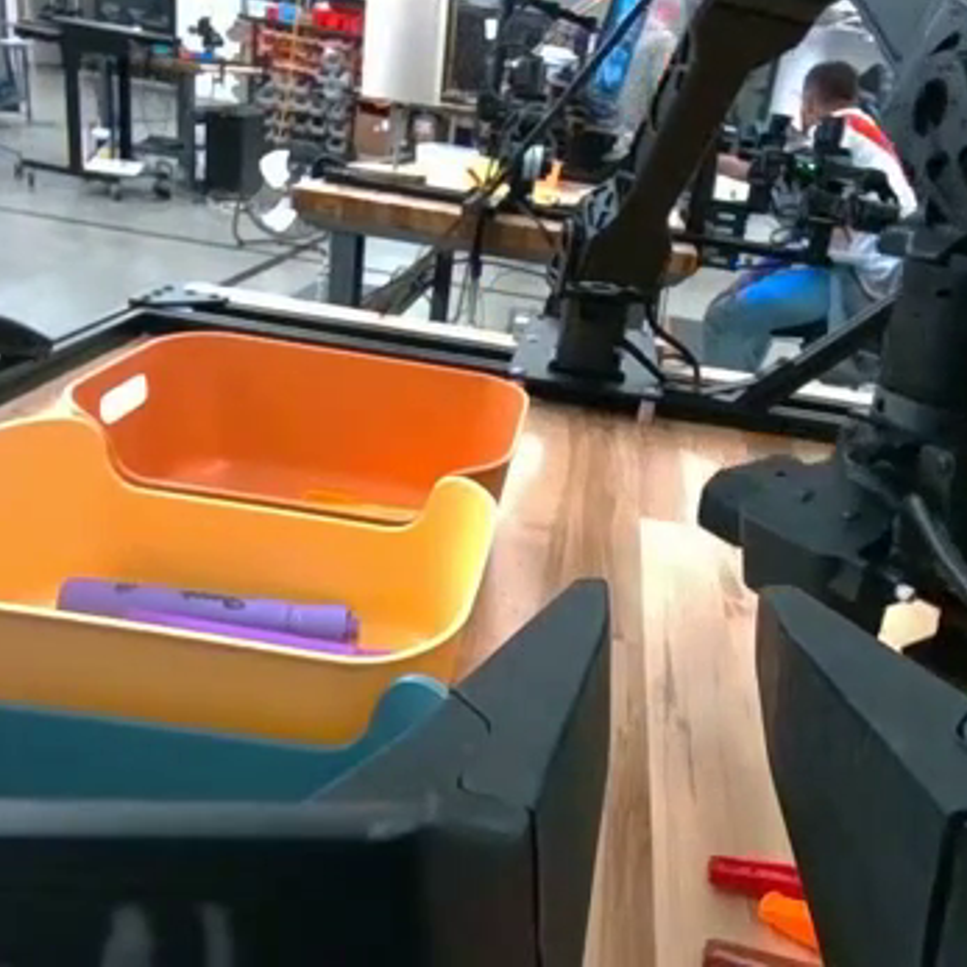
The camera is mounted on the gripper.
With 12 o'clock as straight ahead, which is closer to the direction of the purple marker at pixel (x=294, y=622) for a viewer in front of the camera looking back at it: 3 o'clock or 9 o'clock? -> 3 o'clock
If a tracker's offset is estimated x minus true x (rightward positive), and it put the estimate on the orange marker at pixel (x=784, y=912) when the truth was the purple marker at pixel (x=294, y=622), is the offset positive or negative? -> Positive
